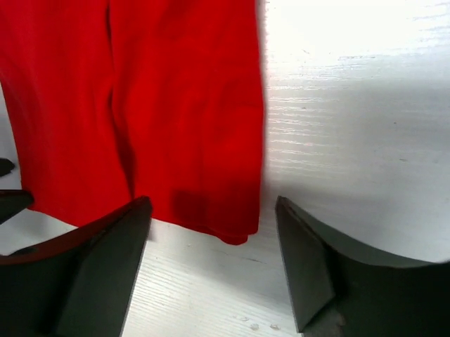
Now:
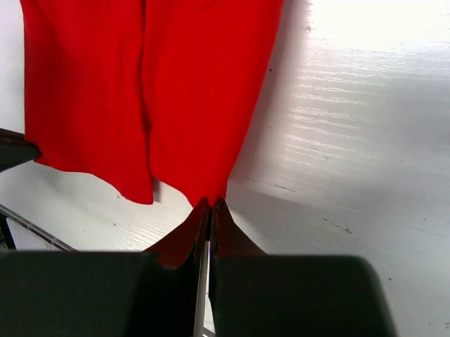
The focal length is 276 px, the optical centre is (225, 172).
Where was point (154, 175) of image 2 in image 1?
hidden
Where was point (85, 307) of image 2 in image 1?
on the gripper
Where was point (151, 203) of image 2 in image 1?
hidden
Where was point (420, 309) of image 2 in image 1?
out of view
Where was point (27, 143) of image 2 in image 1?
moved
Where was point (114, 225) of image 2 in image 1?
hidden
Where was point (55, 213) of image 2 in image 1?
hidden
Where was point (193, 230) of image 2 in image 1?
on the gripper
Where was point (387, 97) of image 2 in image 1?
[332, 189]
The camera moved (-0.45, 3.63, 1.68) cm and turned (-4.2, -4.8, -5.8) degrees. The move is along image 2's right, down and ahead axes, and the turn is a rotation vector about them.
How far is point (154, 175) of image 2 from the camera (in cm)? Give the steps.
Same point in image 1: hidden, so can't triangulate
Estimated depth: about 19.7 cm
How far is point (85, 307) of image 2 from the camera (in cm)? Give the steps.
Same point in image 1: it moves with the camera, so can't triangulate
Estimated depth: about 3.0 cm
